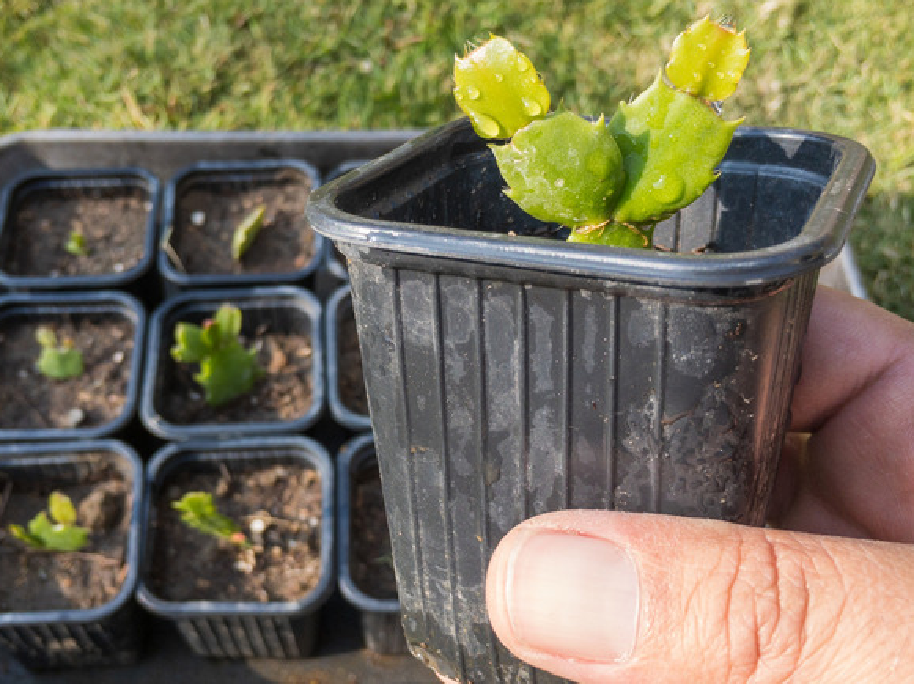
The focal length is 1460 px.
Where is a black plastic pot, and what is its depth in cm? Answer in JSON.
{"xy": [43, 626], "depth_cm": 39.0}
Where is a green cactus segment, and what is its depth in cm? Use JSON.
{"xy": [666, 151], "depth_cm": 25.5}
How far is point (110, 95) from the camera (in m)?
0.550
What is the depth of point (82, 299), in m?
0.469
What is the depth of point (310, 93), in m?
0.548
